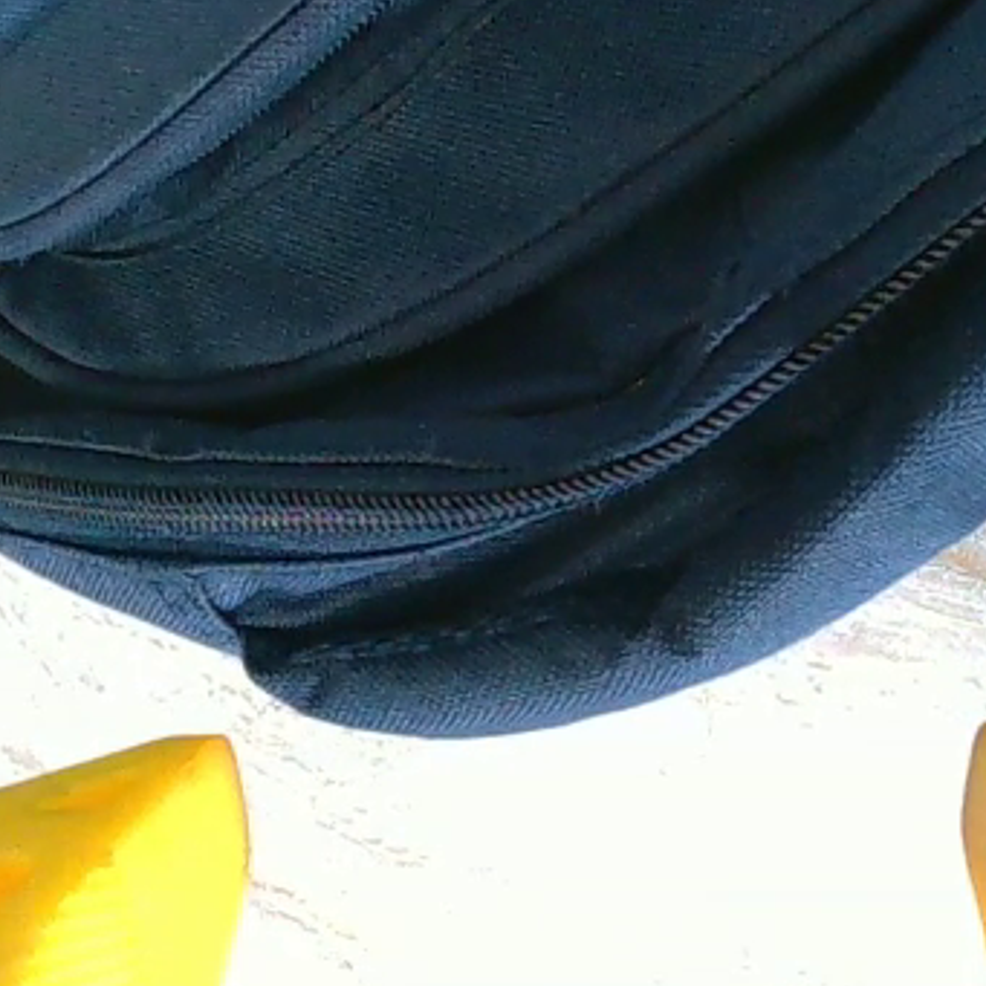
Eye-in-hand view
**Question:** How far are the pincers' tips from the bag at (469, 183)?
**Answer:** around 8.4 cm

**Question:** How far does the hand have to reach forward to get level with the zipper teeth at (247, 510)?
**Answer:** around 5.7 cm

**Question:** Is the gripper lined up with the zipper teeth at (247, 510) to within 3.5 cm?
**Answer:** no

